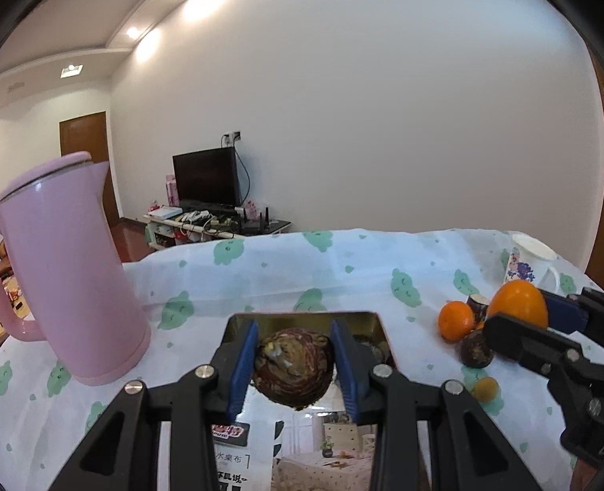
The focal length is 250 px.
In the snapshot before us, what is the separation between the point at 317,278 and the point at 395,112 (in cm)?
117.1

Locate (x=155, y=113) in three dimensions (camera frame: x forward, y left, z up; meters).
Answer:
(2.017, 1.563, 1.477)

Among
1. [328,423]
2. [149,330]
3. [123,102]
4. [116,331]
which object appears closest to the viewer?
[328,423]

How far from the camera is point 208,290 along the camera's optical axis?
1.002 feet

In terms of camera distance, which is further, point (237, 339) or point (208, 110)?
point (208, 110)

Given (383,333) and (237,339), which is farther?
(383,333)

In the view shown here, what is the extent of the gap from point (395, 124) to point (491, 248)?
98.9cm

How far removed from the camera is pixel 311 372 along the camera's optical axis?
9.3cm

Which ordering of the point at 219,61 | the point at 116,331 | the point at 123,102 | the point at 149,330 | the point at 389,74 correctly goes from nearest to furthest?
the point at 116,331 < the point at 149,330 < the point at 389,74 < the point at 219,61 < the point at 123,102

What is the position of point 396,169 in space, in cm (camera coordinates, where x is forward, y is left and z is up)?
(120.4, -50.9, 41.7)

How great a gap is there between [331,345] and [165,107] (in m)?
2.716

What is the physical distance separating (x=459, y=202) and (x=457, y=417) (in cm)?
132.9

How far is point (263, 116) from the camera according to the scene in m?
1.471

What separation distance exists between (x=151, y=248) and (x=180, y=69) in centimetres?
187.9

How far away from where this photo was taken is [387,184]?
1.254 m

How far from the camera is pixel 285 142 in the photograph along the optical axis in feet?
4.817

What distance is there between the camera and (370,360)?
0.084 metres

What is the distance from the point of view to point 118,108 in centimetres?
244.7

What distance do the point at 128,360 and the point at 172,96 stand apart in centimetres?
252.4

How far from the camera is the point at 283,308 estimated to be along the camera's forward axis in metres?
0.303

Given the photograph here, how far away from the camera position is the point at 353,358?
8.4cm

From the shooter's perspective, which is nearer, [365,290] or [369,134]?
[365,290]

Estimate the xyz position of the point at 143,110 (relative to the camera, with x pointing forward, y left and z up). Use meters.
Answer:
(2.119, 1.856, 1.662)
